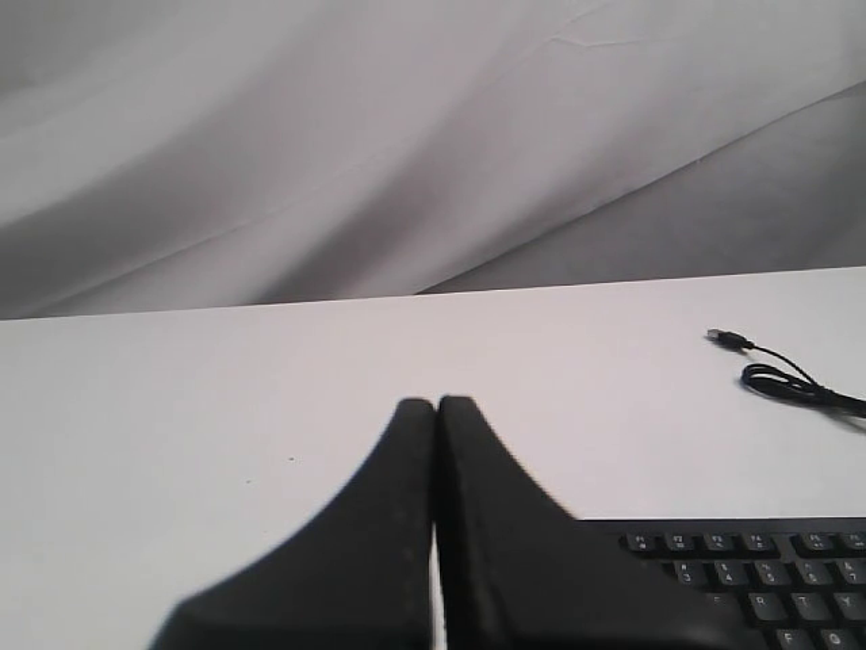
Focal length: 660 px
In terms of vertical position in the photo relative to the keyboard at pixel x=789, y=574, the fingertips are further up.
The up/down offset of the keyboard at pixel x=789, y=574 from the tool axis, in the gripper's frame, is 0.17m down.
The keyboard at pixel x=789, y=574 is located 0.28m from the end effector's fingertips.
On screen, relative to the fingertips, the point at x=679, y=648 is lower.
